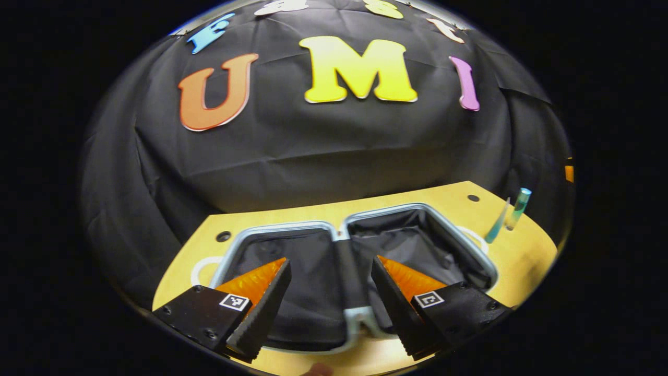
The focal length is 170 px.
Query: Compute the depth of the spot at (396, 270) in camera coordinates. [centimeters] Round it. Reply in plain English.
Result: The depth is 11 cm.
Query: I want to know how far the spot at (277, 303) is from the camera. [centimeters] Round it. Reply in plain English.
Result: It's 9 cm away.
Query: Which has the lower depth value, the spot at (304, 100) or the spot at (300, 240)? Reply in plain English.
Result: the spot at (300, 240)
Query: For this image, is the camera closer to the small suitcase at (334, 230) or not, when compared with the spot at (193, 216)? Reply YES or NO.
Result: YES
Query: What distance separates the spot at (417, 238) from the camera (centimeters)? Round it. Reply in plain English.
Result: Maybe 32 cm.
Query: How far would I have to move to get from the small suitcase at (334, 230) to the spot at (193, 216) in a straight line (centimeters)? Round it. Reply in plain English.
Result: I'd say 58 cm.
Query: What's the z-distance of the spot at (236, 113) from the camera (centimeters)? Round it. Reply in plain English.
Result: Close to 37 cm.
